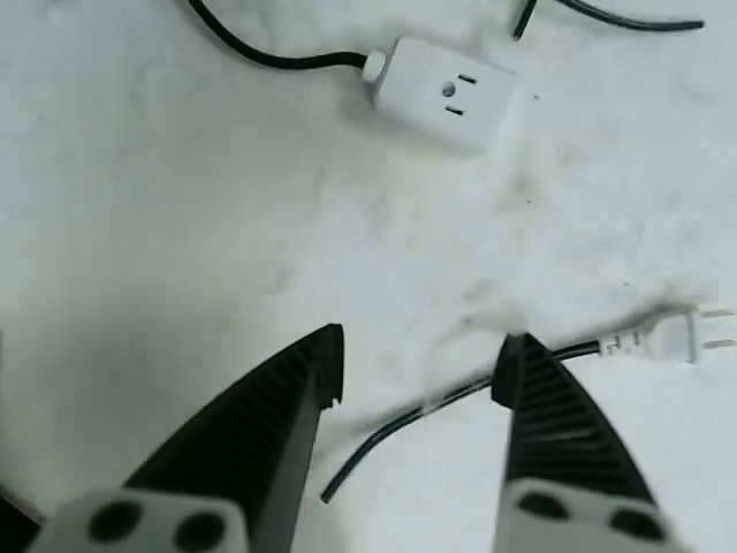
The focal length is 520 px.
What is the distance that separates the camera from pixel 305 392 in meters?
0.11

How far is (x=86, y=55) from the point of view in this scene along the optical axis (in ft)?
0.66

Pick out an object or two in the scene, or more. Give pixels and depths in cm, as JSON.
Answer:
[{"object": "loose white two-prong plug", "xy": [674, 334], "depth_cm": 21.3}, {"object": "white outlet socket", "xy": [443, 93], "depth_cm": 18.5}]

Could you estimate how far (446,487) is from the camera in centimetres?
21.4

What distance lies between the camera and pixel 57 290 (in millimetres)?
204

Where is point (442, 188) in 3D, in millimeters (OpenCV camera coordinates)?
(25, -35, 206)

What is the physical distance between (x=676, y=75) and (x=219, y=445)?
0.705 ft

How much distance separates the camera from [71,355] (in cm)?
20.5

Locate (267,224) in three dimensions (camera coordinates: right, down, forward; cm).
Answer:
(-4.4, -2.1, 20.5)

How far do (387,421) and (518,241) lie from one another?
0.295ft

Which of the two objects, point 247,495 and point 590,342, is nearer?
point 247,495

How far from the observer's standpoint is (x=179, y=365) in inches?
8.15

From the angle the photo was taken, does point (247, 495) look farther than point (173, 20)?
No

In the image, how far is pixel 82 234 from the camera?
0.20 m

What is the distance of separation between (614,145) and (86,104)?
207mm

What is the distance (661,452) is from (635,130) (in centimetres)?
13.2

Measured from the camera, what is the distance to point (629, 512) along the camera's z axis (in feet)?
0.25
